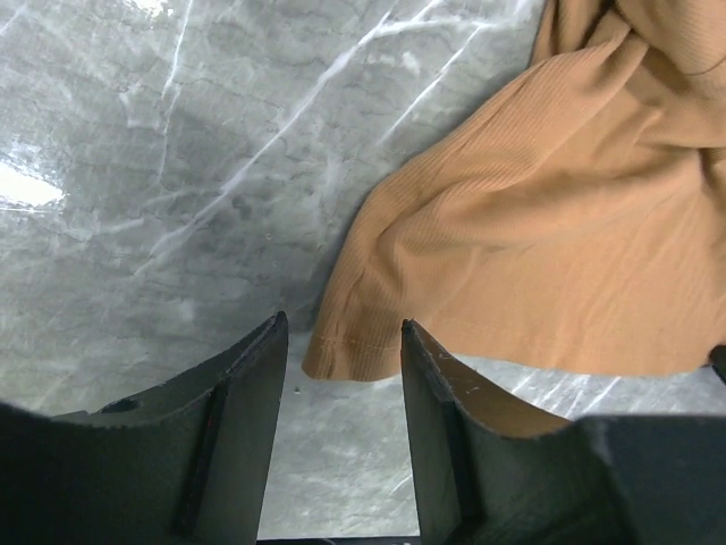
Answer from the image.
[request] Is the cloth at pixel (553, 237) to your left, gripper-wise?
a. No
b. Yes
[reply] a
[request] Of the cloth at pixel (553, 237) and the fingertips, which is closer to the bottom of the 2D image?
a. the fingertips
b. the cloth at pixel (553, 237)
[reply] a
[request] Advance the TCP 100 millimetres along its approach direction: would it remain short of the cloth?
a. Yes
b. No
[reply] b
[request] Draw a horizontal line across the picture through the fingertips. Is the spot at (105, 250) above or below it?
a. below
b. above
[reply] b
